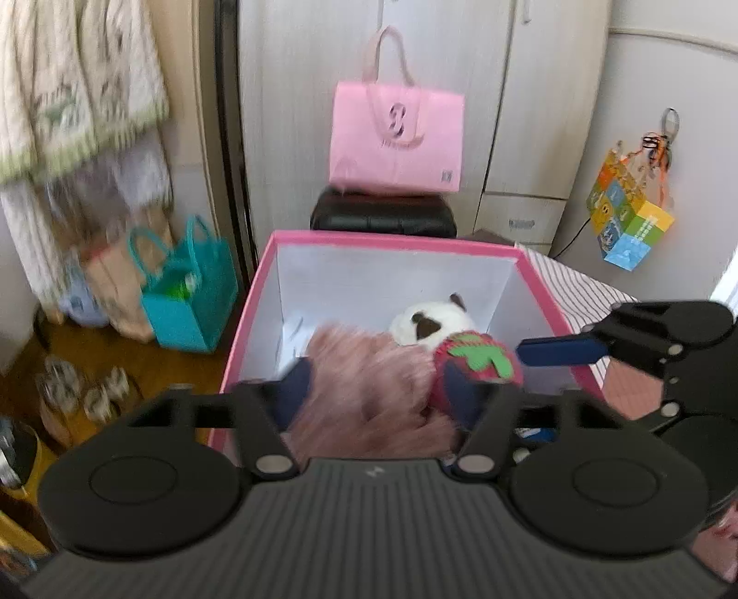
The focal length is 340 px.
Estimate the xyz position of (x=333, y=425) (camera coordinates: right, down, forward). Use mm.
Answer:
(-19, 69, 158)

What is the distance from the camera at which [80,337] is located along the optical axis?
1.01 meters

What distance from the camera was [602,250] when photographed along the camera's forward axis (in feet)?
2.37

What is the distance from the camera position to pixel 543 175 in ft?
3.21

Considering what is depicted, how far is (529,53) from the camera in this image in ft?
2.37

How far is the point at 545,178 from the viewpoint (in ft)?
3.23

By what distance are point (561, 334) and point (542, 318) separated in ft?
0.09

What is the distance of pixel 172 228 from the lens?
104.7 centimetres

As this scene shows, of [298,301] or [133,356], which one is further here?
[133,356]

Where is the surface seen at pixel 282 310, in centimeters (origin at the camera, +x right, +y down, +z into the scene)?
(-7.8, 2.3, 29.2)

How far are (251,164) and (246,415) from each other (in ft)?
3.04

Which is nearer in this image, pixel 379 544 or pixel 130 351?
pixel 379 544

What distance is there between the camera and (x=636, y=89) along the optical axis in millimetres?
640

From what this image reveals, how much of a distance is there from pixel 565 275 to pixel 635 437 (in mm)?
463

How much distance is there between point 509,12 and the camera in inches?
25.37

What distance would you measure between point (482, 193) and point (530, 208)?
0.20 meters

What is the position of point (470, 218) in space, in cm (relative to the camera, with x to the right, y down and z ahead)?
(31.5, -21.1, 106.4)

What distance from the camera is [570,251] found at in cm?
107.3

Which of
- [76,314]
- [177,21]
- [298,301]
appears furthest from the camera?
[76,314]

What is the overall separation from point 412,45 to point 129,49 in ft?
2.44

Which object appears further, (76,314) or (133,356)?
(133,356)

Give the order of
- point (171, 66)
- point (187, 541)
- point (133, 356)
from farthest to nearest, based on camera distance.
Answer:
point (133, 356) → point (171, 66) → point (187, 541)

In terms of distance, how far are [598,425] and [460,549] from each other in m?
0.06
